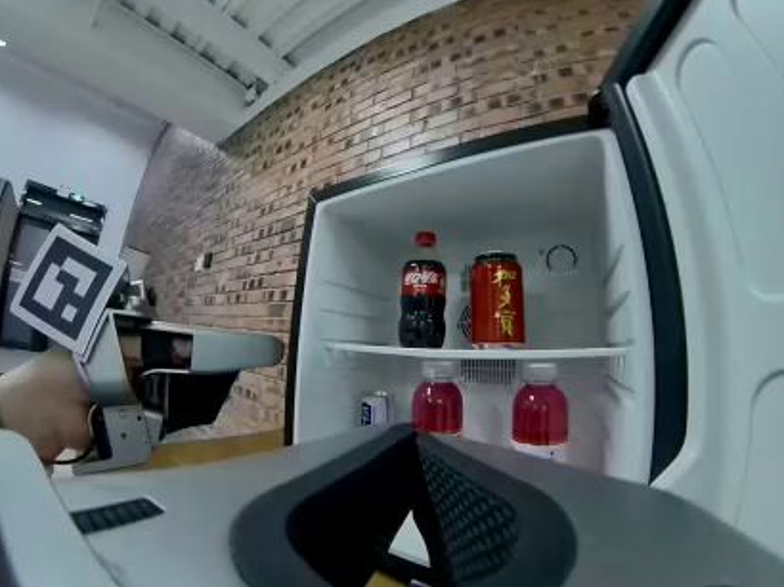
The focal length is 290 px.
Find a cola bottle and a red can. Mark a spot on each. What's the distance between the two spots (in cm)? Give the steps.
Cola bottle: at (425, 291), depth: about 36.5 cm
Red can: at (496, 303), depth: about 32.7 cm
Gap in the image plane: about 8.3 cm
Depth gap = 36.5 - 32.7 = 3.8 cm
Total distance = sqrt(gap in the image plane^2 + depth gap^2) = sqrt(8.3^2 + 3.8^2) = 9.1 cm
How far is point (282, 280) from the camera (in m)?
1.074
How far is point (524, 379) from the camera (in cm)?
31.5
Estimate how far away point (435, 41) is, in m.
0.956
